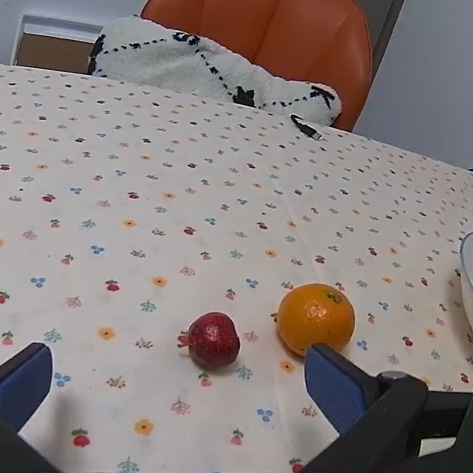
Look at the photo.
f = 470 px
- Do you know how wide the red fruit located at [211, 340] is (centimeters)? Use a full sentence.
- From the image, the width of the red fruit located at [211, 340] is estimated at 2.5 centimeters.
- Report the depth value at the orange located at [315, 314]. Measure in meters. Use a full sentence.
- In this image, the depth of the orange located at [315, 314] is roughly 0.212 meters.
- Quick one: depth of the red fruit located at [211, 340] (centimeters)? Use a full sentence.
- The red fruit located at [211, 340] appears at a camera distance of 19.8 centimeters.
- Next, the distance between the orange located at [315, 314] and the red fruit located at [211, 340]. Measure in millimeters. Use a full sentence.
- The 3D distance between the orange located at [315, 314] and the red fruit located at [211, 340] comes to 53 millimeters.
